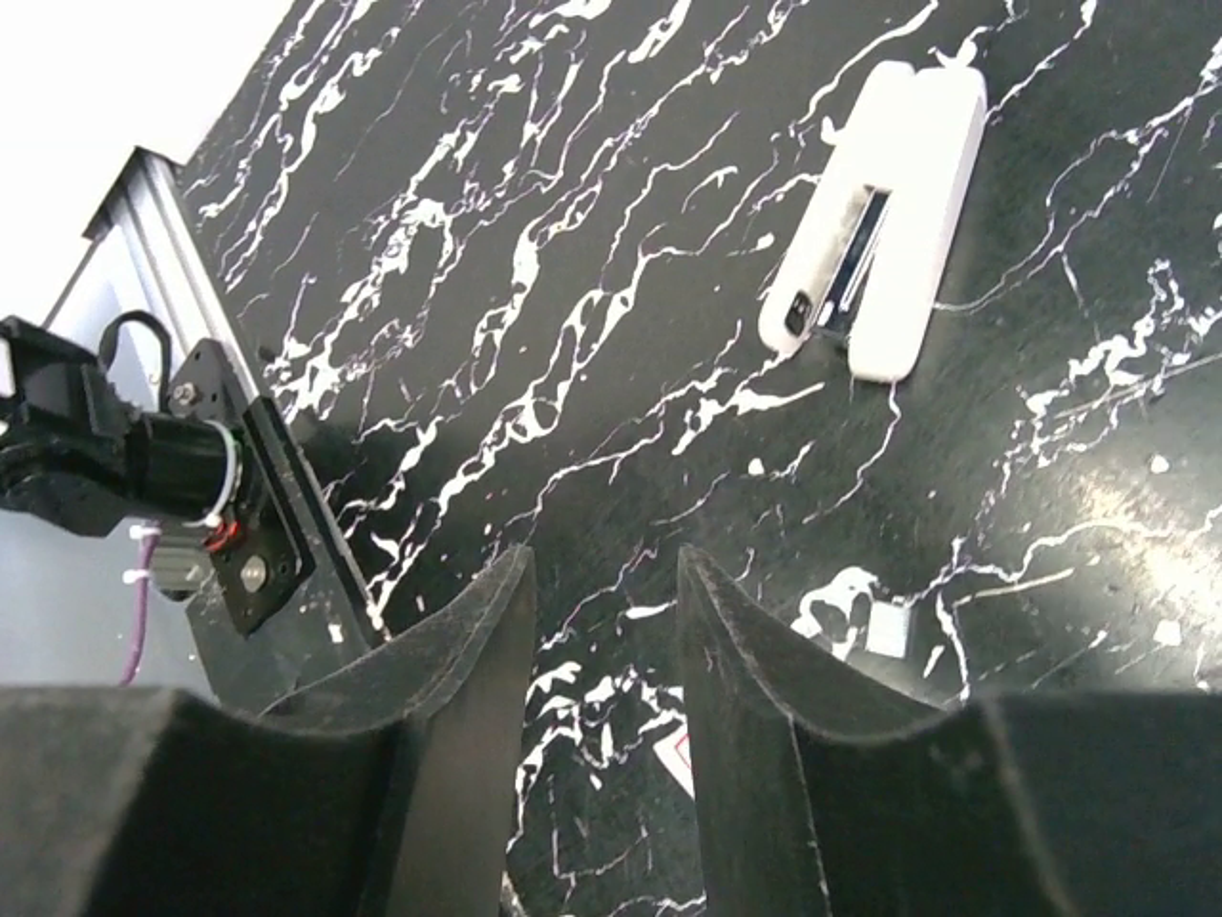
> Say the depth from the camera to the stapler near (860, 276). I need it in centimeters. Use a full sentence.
The distance between the lens and the stapler near (860, 276) is 25.3 cm.
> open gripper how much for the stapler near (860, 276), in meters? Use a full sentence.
The stapler near (860, 276) has a width of 0.048 m.
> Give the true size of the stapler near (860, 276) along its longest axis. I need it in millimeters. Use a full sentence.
The longest side of the stapler near (860, 276) is approximately 93 mm.
